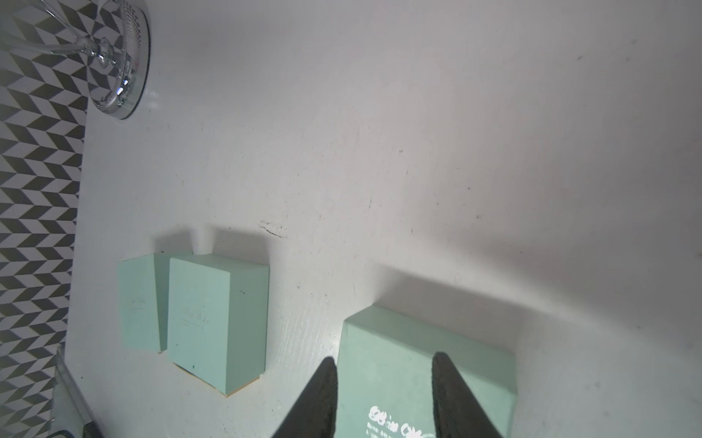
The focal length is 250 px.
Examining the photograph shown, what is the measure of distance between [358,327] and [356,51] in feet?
0.582

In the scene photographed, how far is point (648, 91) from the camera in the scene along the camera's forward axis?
0.364ft

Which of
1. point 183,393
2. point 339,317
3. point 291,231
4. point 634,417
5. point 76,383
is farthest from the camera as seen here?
point 76,383

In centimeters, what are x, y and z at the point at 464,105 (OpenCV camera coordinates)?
(6.3, -6.6, 14.6)

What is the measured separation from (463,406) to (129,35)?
1.674ft

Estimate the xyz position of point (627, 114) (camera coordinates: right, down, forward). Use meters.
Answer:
(0.125, -0.049, 0.114)

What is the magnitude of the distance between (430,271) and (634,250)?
0.300 ft

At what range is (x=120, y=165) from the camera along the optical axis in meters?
0.359

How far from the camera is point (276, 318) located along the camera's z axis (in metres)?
0.209

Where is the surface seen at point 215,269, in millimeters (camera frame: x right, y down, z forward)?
(-117, 34, 200)

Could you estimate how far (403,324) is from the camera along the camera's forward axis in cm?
14.6

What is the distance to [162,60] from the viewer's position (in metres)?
0.305

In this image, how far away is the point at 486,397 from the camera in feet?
0.359

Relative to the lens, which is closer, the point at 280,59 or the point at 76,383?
the point at 280,59

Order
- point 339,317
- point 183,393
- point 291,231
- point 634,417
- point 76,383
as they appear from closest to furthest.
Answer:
point 634,417 → point 339,317 → point 291,231 → point 183,393 → point 76,383

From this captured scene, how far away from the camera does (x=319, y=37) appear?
0.195m

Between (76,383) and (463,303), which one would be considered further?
(76,383)

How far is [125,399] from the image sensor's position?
0.331 meters

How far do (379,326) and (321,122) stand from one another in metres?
0.145

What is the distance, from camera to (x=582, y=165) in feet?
0.396

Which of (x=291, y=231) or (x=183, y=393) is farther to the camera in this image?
(x=183, y=393)

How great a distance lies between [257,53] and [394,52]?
0.138 m

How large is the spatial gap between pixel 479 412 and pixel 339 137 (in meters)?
0.167
